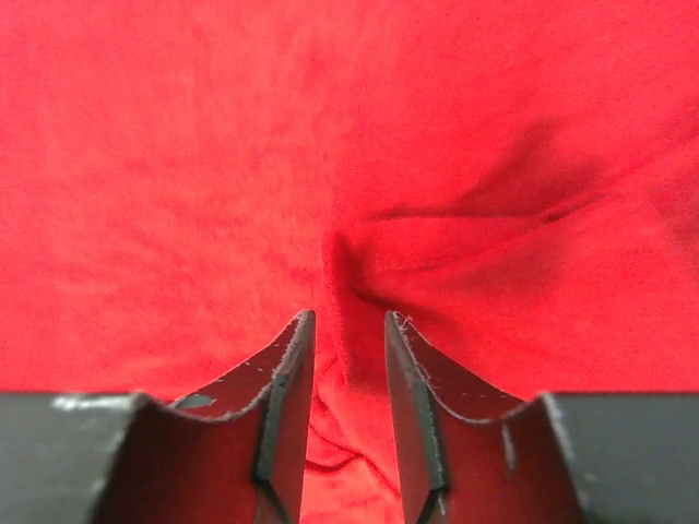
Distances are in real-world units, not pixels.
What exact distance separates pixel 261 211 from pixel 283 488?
0.15m

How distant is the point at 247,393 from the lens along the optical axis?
8.1 cm

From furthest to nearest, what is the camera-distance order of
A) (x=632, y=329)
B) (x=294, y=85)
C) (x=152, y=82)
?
(x=152, y=82), (x=294, y=85), (x=632, y=329)

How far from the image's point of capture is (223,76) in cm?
22.1

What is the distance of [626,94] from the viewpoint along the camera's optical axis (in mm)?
172

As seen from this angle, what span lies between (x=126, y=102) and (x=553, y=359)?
256 millimetres

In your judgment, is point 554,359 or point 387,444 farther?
point 387,444

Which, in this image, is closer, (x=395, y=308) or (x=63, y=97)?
(x=395, y=308)

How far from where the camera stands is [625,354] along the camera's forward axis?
16.8cm

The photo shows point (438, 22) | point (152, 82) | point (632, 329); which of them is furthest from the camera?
point (152, 82)

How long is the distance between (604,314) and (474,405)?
4.94 inches

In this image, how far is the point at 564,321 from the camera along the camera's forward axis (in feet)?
0.56

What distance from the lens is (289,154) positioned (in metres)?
0.21

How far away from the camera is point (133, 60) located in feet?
0.78

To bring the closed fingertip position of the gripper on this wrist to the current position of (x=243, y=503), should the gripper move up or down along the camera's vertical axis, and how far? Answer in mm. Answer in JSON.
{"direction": "down", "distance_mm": 17}

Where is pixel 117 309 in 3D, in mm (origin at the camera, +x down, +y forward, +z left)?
(25, 248, 138)

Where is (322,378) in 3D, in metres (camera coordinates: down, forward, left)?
(0.055, 0.211, 0.015)

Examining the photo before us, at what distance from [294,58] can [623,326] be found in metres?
0.19

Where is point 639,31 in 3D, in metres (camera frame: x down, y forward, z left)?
(-0.094, 0.169, -0.114)

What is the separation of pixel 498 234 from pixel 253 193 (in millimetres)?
122

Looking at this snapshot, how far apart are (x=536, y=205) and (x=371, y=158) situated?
0.252 ft

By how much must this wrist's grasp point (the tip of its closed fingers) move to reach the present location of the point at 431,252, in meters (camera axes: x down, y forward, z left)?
(-0.025, 0.031, -0.035)

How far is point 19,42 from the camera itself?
258mm

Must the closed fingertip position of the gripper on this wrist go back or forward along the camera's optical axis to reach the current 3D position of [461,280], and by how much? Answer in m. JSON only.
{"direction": "forward", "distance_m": 0.029}

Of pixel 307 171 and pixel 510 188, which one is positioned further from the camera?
pixel 307 171

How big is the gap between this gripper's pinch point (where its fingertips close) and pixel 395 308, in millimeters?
46

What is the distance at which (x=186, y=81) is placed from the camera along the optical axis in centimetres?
22.8
